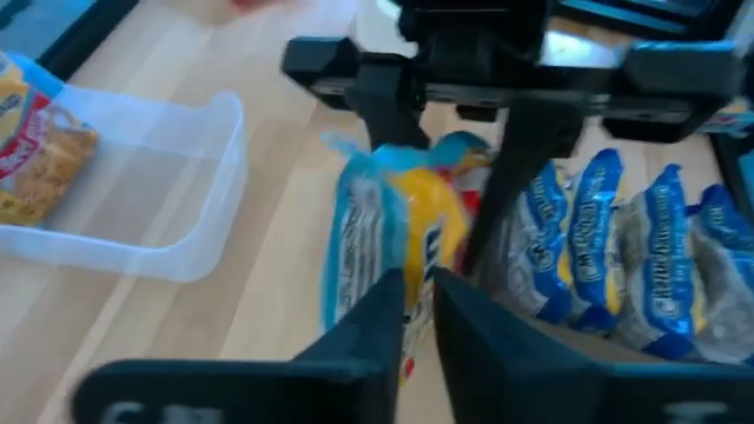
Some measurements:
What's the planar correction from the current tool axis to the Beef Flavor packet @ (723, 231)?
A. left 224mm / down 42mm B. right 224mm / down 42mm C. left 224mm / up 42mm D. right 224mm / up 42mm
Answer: B
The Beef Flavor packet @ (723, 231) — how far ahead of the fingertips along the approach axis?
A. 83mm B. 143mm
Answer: B
